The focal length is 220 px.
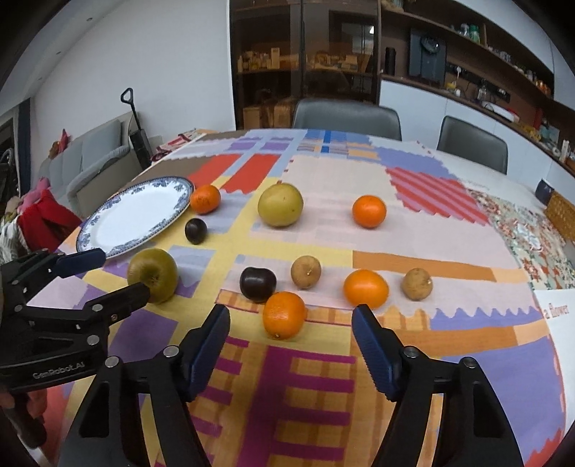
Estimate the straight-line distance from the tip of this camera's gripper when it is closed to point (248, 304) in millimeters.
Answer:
60

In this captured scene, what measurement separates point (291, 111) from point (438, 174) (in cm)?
108.0

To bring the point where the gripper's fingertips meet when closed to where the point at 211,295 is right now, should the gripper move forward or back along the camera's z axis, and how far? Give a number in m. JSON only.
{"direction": "forward", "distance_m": 0.053}

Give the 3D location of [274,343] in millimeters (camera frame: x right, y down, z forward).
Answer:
(-12, 69, 151)

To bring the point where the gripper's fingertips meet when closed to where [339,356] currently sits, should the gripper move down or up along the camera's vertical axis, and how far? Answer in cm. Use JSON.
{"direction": "down", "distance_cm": 4.1}

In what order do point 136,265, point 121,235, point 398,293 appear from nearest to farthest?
point 136,265
point 398,293
point 121,235

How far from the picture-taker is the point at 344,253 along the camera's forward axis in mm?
218

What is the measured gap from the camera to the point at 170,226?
10.05 inches

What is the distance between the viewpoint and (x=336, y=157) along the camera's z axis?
1.393 ft

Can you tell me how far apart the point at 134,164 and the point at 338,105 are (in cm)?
194.3

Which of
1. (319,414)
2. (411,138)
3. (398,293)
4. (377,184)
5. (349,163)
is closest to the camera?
(319,414)

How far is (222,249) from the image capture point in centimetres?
22.5

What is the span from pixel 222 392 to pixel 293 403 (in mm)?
47

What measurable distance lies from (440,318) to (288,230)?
0.180 meters

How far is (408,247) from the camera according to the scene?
0.224 m

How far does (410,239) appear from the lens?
0.234 m

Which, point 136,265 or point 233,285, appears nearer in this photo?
point 136,265

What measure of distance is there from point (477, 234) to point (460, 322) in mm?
177

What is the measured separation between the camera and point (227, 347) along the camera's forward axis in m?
0.147

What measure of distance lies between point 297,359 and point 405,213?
238mm

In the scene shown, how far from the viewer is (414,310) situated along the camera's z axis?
165 mm

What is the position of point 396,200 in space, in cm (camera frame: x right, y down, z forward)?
(15.6, -6.9, 29.8)

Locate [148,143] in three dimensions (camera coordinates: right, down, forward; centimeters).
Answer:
(-126.5, -92.3, 151.1)

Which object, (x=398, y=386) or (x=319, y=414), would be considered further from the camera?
(x=319, y=414)

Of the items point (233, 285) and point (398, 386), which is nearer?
point (398, 386)

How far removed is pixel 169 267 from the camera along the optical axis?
0.539 ft

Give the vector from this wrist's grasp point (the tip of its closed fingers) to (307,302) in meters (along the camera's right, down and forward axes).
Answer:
(0.012, 0.008, 0.048)
